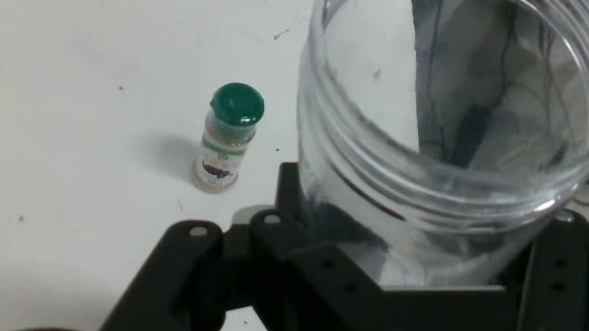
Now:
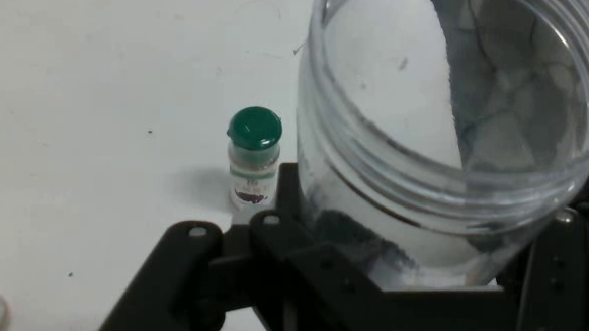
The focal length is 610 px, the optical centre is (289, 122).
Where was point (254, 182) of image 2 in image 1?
[225, 157]
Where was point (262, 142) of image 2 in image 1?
[242, 119]
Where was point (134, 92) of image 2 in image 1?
[110, 47]
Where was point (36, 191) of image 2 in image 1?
out of view
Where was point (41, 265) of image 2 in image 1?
out of view
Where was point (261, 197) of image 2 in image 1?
[227, 173]
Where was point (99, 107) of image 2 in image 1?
[72, 56]
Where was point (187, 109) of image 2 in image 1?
[162, 75]
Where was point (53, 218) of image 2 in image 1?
[10, 159]
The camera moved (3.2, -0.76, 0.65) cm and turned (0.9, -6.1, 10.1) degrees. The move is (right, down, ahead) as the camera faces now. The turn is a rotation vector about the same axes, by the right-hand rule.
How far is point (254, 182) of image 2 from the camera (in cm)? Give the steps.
Same point in image 1: (225, 157)
Lens distortion: small
Without the rotation = (225, 157) rotated by (-0.9, 6.1, -10.1) degrees = (298, 171)
Parallax in x = 298 - 254 = 44 px
Pixels from centre = 298 - 289 = 9 px
Depth = (focal length * move right - pixels from centre * move ahead) / parallax = (610 * 3.2 - 9 * 0.65) / 44 = (1952 - 5.85) / 44 = 1946.15 / 44 = 44.2 cm
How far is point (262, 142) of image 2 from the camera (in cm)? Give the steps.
Same point in image 1: (242, 119)
Lens distortion: small
Without the rotation = (242, 119) rotated by (-0.9, 6.1, -10.1) degrees = (308, 131)
Parallax in x = 308 - 262 = 46 px
Pixels from centre = 308 - 289 = 19 px
Depth = (focal length * move right - pixels from centre * move ahead) / parallax = (610 * 3.2 - 19 * 0.65) / 46 = (1952 - 12.35) / 46 = 1939.65 / 46 = 42.2 cm
